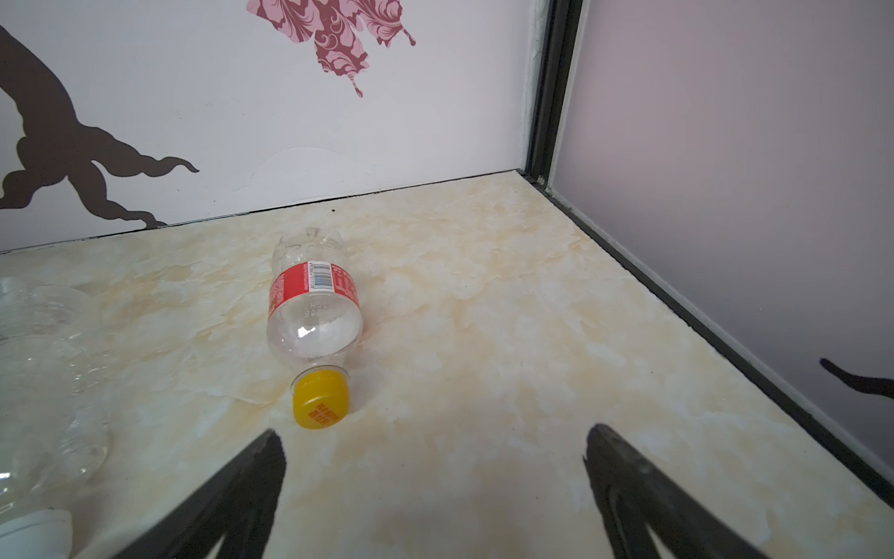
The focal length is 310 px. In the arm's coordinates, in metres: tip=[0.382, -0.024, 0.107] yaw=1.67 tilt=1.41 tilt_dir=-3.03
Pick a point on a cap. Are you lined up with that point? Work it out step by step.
Cap: at (321, 397)
Spot straight below the gripper: (442, 549)
Gap right in the image ≈ -0.061 m
Gap up in the image ≈ 0.051 m
Image right, in the arm's axes = (cos(yaw), sin(yaw)) = (cos(1.67), sin(1.67)) = (-0.099, 0.995)
Image up, in the arm's axes = (-sin(yaw), cos(yaw)) = (-0.995, -0.099)
Move = gap right × image right + gap up × image up = -0.061 × (-0.099, 0.995) + 0.051 × (-0.995, -0.099) = (-0.045, -0.066) m
Goal = tip + move = (0.382, -0.024) + (-0.045, -0.066) = (0.337, -0.090) m
Length of the move = √((-0.045)² + (-0.066)²) = 0.080 m
Lined up (within 0.02 m)? 0.080 ≥ 0.02, so no
